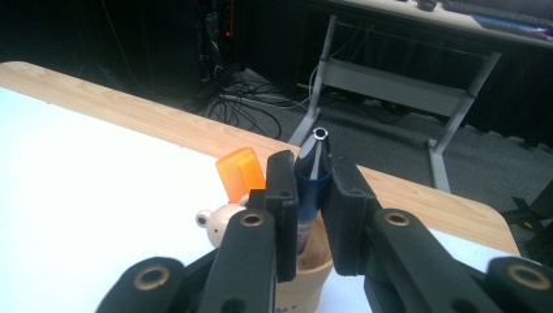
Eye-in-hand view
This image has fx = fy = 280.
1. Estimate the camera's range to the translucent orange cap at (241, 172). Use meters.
0.167 meters
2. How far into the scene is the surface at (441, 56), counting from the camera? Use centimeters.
170.4 centimeters
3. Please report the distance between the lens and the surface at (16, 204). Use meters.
0.250 meters
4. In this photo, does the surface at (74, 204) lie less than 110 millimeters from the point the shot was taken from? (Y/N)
N
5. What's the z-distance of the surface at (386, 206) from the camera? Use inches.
13.1 inches
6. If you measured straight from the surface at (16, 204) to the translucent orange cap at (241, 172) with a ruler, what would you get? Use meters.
0.229 meters
